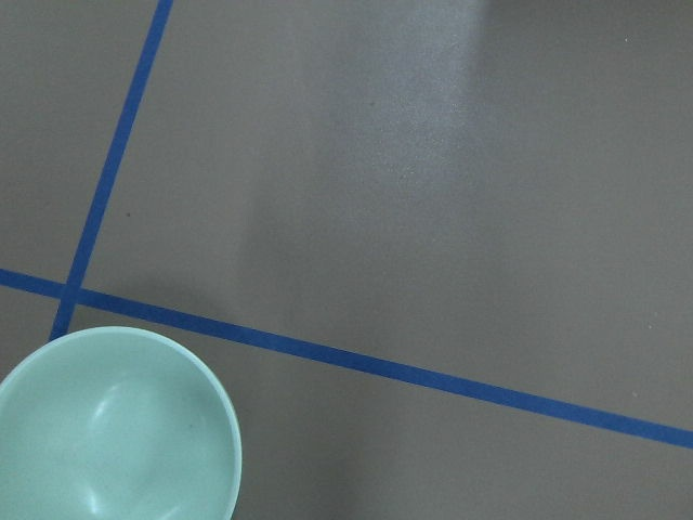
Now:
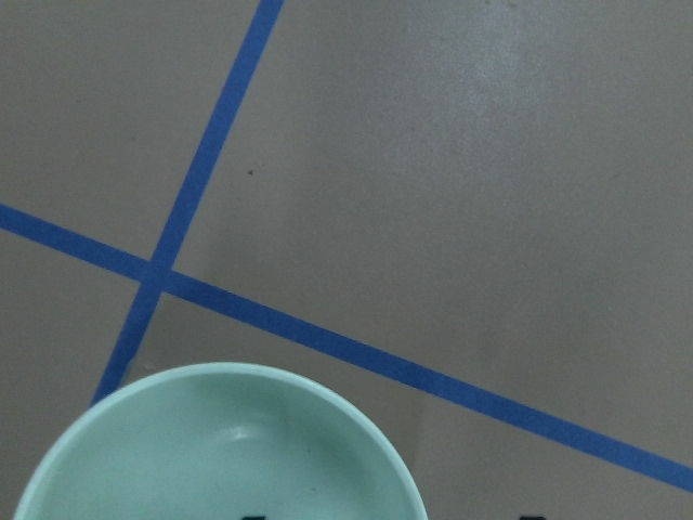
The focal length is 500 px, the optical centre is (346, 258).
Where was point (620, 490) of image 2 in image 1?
[408, 397]
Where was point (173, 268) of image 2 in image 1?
[82, 286]
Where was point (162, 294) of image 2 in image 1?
[76, 305]
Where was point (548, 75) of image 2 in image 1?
[322, 123]
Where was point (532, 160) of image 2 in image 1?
[317, 180]
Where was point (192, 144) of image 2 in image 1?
[88, 202]
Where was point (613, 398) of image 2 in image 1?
[394, 333]
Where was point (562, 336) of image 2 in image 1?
[353, 295]
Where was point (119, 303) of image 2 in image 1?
[47, 315]
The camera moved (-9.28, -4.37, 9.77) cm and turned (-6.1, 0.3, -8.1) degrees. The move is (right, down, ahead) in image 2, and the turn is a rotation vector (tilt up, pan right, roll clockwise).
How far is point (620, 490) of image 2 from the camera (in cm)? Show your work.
In image 1: (408, 397)
Lens distortion: small
With the camera's turn undone = (408, 397) rotated by (6.1, -0.3, 8.1) degrees = (388, 348)
Disparity in x = 388 - 620 = -232 px
Pixels from centre = 388 - 346 = 42 px
Depth = (focal length * move right - pixels from centre * move ahead) / disparity = (500 * (-9.28) - 42 * 9.77) / (-232) = (-4640 - 410.34) / (-232) = -5050.34 / (-232) = 21.8 cm
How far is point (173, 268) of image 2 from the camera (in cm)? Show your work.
In image 1: (82, 286)
Lens distortion: small
With the camera's turn undone = (82, 286) rotated by (6.1, -0.3, 8.1) degrees = (80, 195)
Disparity in x = 80 - 173 = -93 px
Pixels from centre = 80 - 346 = -266 px
Depth = (focal length * move right - pixels from centre * move ahead) / disparity = (500 * (-9.28) - (-266) * 9.77) / (-93) = (-4640 - (-2598.82)) / (-93) = -2041.18 / (-93) = 21.9 cm
